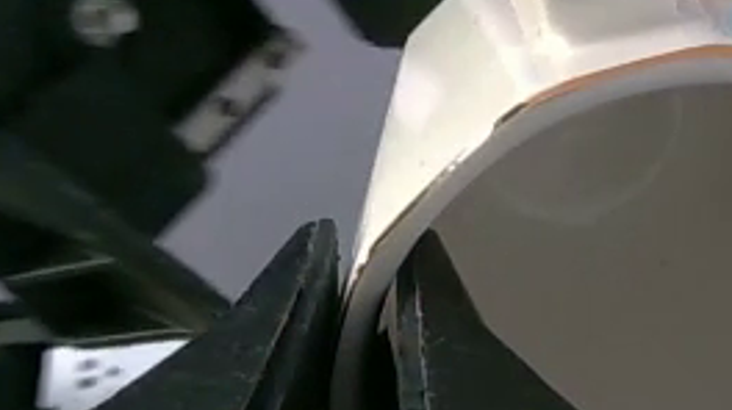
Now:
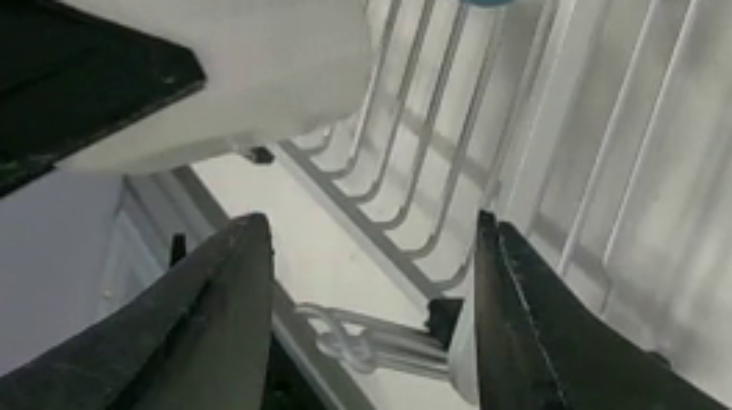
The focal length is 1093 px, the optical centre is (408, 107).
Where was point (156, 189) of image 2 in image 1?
hidden
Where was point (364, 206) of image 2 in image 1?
out of view
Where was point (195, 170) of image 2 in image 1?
hidden
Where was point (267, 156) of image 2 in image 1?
hidden
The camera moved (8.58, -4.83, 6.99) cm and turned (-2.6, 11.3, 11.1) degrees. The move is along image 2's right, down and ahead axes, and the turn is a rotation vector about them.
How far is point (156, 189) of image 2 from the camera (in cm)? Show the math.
Same point in image 1: hidden, so can't triangulate
Depth by eye: about 78.2 cm
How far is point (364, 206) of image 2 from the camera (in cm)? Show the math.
Same point in image 1: out of view, so can't triangulate
Depth by eye: about 56.2 cm
